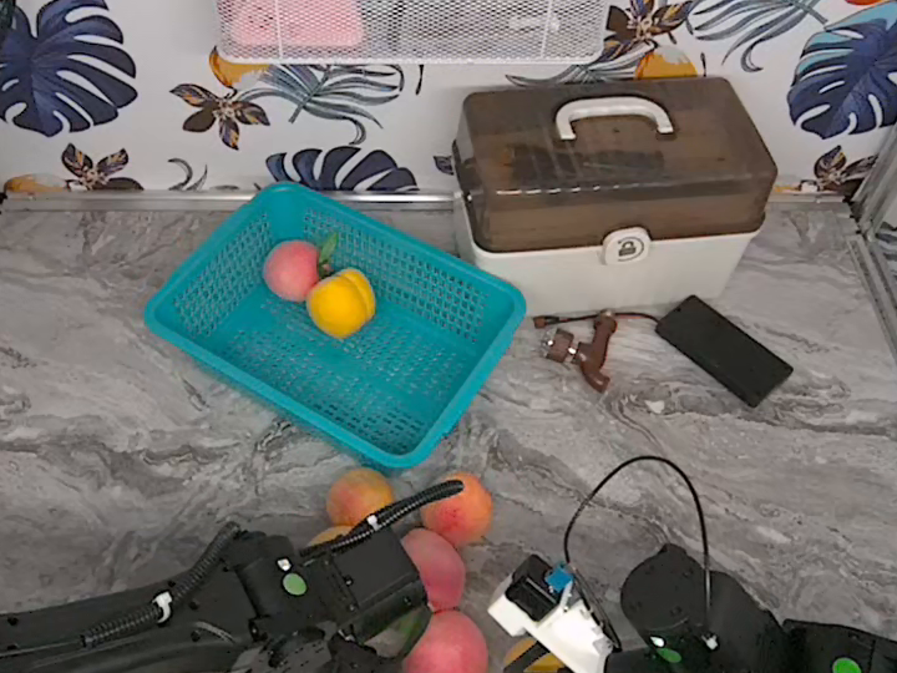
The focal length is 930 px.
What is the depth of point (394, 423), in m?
1.02
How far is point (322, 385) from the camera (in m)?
1.06
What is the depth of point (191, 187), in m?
1.28
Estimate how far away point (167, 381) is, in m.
1.06
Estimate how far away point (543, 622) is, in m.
0.64
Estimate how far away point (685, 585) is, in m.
0.57
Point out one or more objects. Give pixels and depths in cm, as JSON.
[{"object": "yellow red peach", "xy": [343, 302], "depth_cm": 105.3}, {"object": "pink peach", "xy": [290, 268], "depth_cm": 108.6}, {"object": "black phone", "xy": [750, 372], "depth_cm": 106.3}, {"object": "brown lidded storage box", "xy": [638, 200], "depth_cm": 99.4}, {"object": "small brown tool", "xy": [562, 347], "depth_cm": 105.6}]
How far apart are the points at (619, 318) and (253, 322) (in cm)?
43.7
